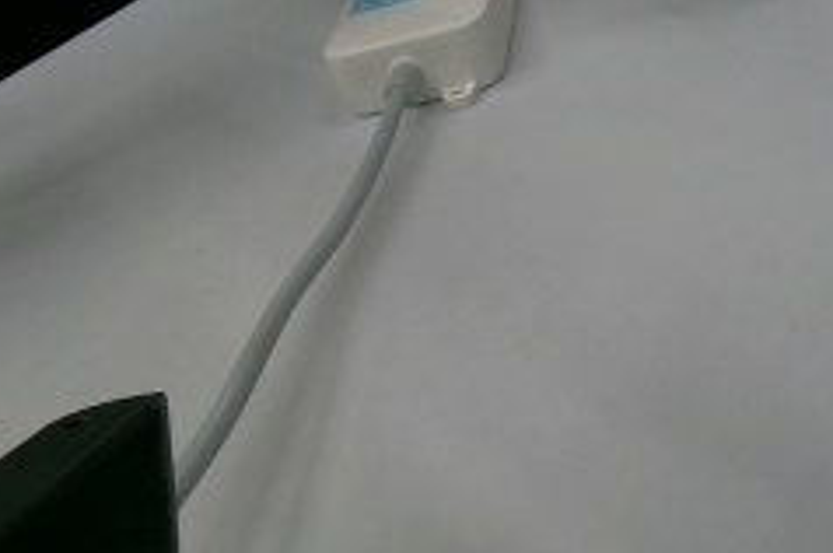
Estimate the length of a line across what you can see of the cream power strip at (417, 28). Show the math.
Physical span ≈ 7.2 cm
Opposite edges: (337, 28), (512, 28)
Apparent span = 512 − 337 = 175 px
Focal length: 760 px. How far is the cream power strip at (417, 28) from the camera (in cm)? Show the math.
Distance = focal length × physical span ÷ apparent span = 760 × 7.2 ÷ 175 = 31.3 cm
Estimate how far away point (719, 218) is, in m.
0.21
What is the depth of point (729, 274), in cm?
20.0
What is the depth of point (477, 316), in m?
0.22
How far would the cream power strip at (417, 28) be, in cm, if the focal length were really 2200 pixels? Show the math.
Distance = focal length × physical span ÷ apparent span = 2200 × 7.2 ÷ 175 = 90.5 cm
